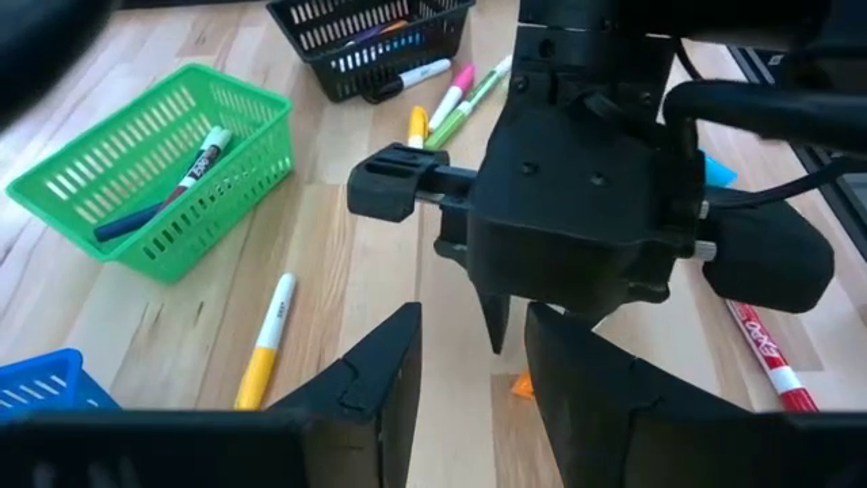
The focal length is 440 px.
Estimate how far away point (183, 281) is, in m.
0.291
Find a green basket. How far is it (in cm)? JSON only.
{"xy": [115, 171], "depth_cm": 31.7}
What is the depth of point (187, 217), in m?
0.271
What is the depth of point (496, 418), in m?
0.229
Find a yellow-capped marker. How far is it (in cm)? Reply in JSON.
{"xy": [416, 136], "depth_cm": 34.1}
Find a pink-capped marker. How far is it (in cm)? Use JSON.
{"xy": [462, 83], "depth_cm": 37.0}
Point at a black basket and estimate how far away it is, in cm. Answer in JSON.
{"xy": [320, 25], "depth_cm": 42.0}
